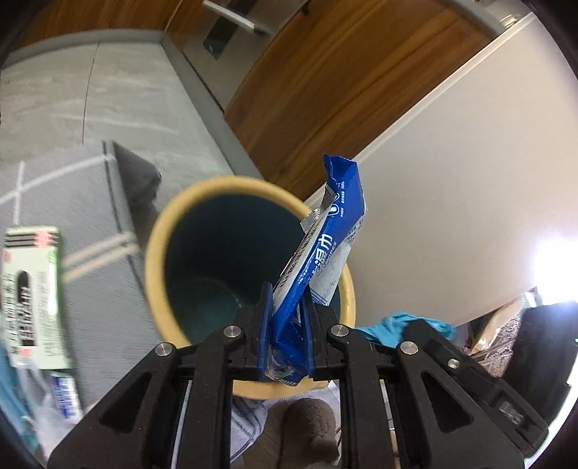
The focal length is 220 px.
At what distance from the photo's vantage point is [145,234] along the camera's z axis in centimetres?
40.9

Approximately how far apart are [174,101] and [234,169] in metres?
0.426

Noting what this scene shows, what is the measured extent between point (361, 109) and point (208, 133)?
53.8cm

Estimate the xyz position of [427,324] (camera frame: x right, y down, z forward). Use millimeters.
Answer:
(85, 52, 106)

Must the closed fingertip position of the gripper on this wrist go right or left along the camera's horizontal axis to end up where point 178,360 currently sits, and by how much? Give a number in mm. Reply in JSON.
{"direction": "left", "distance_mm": 36}

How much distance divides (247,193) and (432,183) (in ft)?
0.797

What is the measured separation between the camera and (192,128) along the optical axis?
649 mm

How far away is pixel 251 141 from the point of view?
0.563 m

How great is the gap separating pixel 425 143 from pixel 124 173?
1.372 ft

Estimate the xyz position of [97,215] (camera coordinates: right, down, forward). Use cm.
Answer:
(-19.0, -2.1, 16.3)

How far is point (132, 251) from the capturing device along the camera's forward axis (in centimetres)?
17.4

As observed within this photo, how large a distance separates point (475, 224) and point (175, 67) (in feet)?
4.211

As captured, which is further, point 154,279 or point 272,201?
point 272,201

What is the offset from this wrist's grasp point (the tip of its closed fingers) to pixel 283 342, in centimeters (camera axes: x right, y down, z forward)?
(-0.1, 1.1, -4.1)

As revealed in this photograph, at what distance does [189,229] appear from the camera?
24.0 cm

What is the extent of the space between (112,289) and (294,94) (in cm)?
50.4

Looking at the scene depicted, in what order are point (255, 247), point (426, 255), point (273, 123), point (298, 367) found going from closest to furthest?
1. point (298, 367)
2. point (426, 255)
3. point (255, 247)
4. point (273, 123)

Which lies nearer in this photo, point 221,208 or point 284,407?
point 221,208

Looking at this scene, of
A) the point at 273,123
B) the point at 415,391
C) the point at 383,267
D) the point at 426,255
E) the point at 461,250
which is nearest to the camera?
the point at 415,391

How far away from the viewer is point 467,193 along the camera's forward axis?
8.18 inches

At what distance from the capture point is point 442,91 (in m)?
0.184

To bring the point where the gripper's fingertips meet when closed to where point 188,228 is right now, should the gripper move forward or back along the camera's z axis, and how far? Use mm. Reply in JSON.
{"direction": "forward", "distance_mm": 104}

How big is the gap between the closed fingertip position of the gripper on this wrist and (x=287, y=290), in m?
0.038

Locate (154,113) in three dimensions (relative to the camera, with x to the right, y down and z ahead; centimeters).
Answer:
(-45.2, -42.6, 57.8)

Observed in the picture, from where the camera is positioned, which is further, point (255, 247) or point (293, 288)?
point (255, 247)

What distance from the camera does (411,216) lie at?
0.267 metres

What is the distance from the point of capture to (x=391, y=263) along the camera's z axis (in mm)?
303
